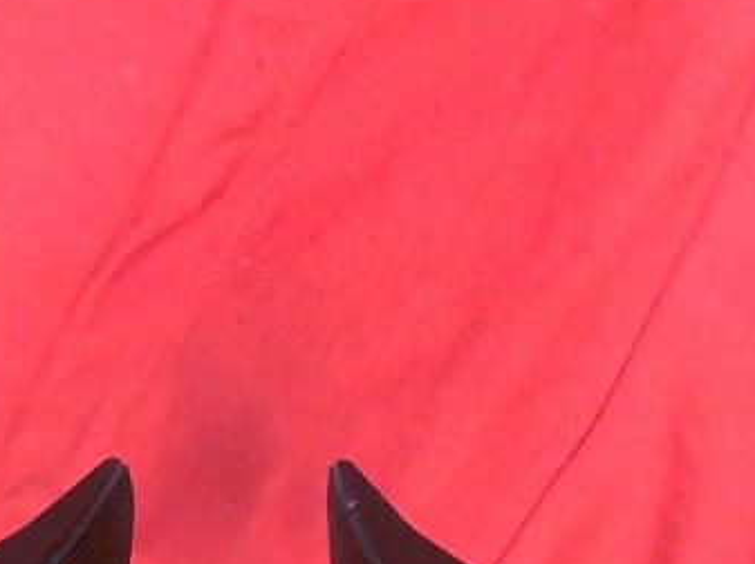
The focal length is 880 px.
**Question:** Advance the TCP 100 mm along its approach direction: would it remain short of the red cloth at (511, 164)?
a) No b) Yes
**Answer:** a)

**Question:** Tell me if the tool tip is pointed at the red cloth at (511, 164) with no more than 34 mm of miss.
a) No b) Yes
**Answer:** a)

